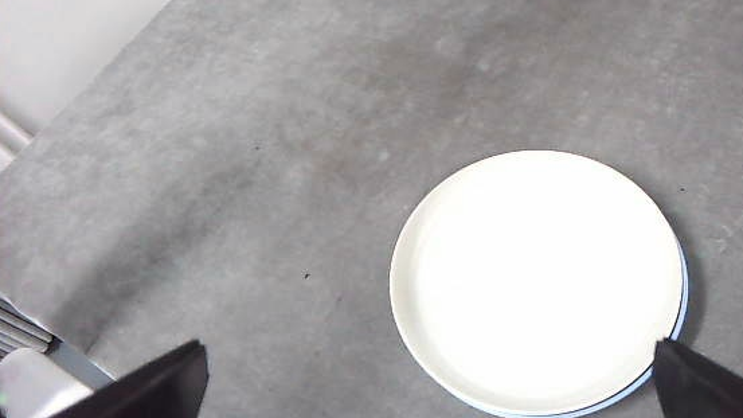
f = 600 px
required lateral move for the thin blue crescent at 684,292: Right.
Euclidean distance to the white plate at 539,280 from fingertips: 33.6 cm.
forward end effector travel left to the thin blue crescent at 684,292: 25.4 cm.
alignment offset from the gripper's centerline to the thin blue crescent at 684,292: Right 16.9 cm, down 12.4 cm.
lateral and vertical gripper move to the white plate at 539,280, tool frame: Right 8.1 cm, down 13.7 cm.
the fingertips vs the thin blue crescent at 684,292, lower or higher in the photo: Lower.
